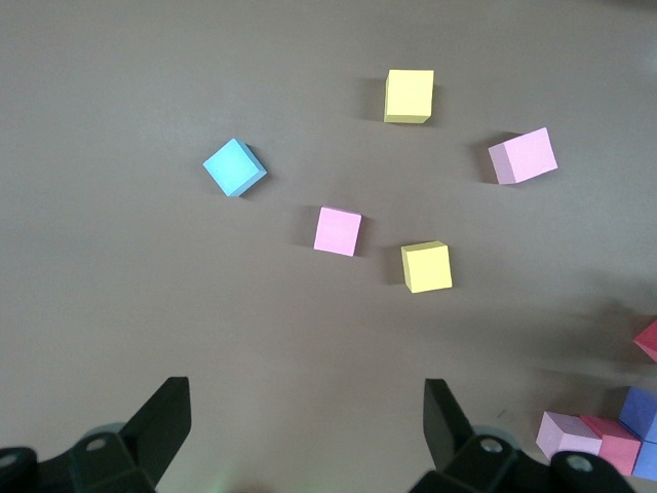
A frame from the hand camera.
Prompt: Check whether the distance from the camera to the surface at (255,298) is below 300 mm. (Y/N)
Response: N

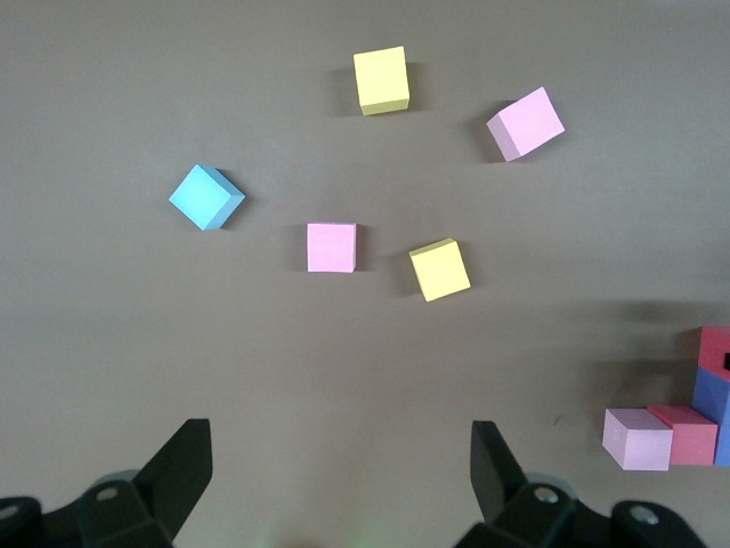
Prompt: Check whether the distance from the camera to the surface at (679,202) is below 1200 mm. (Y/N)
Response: Y

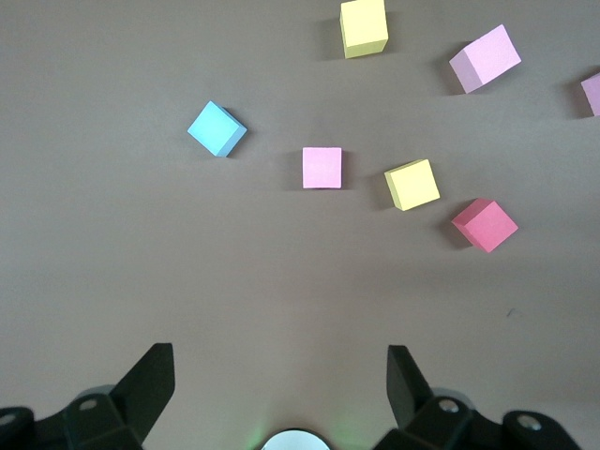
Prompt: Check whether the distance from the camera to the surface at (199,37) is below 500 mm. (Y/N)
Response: N

